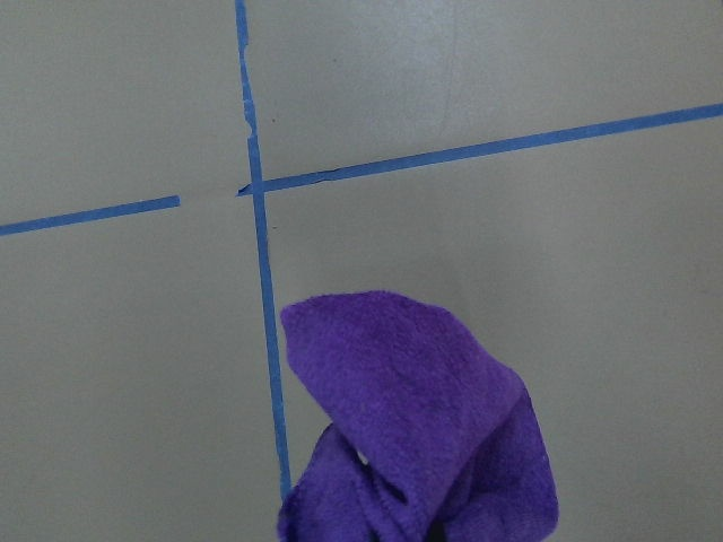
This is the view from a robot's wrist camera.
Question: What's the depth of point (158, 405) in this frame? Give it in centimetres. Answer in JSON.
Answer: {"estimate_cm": 44.8}

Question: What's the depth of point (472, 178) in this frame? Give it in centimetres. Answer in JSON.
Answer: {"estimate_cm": 43.2}

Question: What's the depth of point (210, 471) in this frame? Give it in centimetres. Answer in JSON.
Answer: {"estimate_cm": 43.7}

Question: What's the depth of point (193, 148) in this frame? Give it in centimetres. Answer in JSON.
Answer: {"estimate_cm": 46.7}

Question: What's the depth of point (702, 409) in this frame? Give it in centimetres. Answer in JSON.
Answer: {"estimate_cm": 39.1}

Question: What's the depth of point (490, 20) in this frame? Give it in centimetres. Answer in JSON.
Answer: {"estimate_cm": 44.2}

